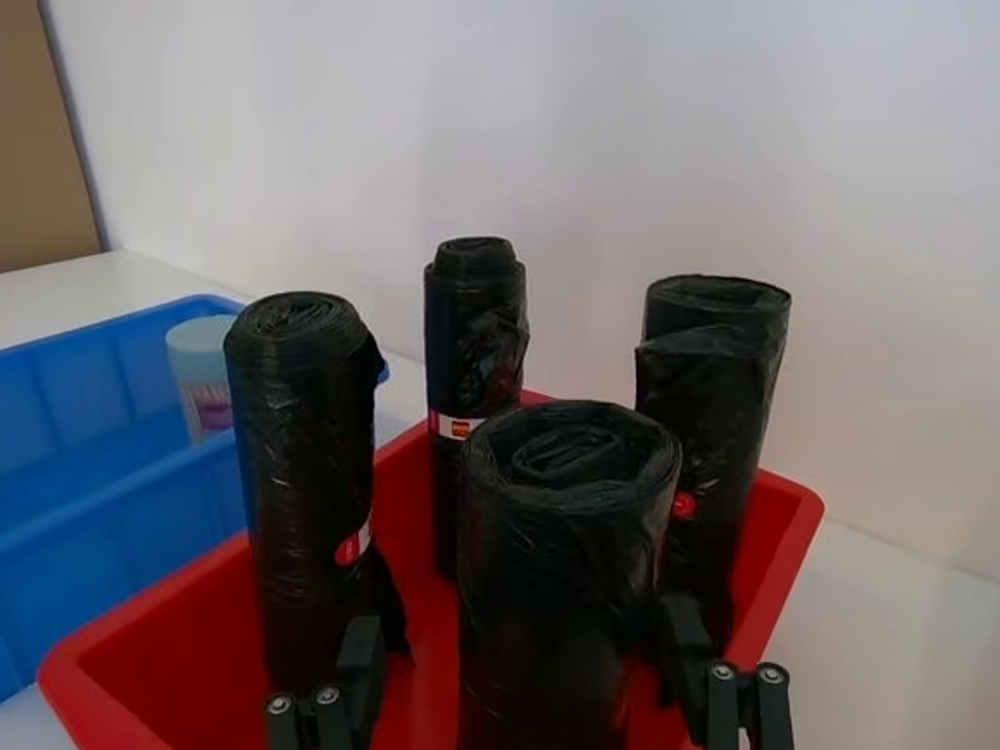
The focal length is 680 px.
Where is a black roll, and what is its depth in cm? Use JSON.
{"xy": [568, 481], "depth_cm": 13.2}
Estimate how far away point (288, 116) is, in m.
0.52
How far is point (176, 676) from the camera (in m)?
0.23
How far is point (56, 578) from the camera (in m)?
0.26
